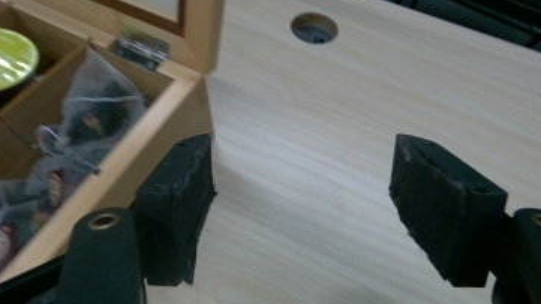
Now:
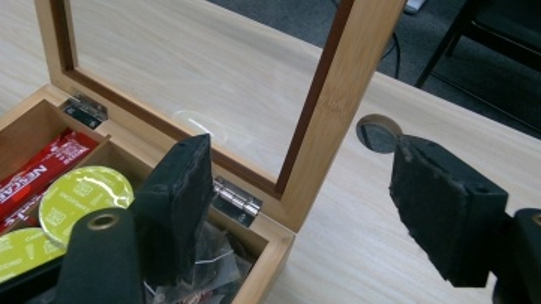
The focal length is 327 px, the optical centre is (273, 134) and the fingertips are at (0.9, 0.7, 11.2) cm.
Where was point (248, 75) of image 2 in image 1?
out of view
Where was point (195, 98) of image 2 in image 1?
out of view
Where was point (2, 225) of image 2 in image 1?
out of view
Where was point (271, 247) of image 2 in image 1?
[178, 84]
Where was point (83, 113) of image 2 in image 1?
out of view
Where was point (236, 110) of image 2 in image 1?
out of view
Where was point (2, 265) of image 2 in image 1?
out of view
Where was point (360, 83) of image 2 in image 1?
out of view
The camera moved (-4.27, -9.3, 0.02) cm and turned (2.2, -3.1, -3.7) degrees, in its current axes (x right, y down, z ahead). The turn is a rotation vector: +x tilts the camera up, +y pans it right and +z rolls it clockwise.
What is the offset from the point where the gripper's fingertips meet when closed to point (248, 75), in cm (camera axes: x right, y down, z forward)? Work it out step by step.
Same point in image 1: out of view, so can't triangulate
Estimated depth ≈ 18.9 cm
Right of the camera = (x − centre x) × depth / focal length = (248 − 273) × 18.9 / 327 = -1.4 cm
Down from the camera = (y − centre y) × depth / focal length = (75 − 134) × 18.9 / 327 = -3.4 cm
From the fingertips = (right, down, depth) − fingertips = (-1.4, -3.4, 18.9) − (0.9, 0.7, 11.2) = (-2.3, -4.1, 7.7) cm
If I closed now, would that point be between the fingertips? no
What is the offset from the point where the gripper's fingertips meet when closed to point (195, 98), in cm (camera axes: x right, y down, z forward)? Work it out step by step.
Same point in image 1: out of view, so can't triangulate
Estimated depth ≈ 20.8 cm
Right of the camera = (x − centre x) × depth / focal length = (195 − 273) × 20.8 / 327 = -5.0 cm
Down from the camera = (y − centre y) × depth / focal length = (98 − 134) × 20.8 / 327 = -2.3 cm
From the fingertips = (right, down, depth) − fingertips = (-5.0, -2.3, 20.8) − (0.9, 0.7, 11.2) = (-5.9, -3.0, 9.6) cm
If I closed now, would that point be between the fingertips? no
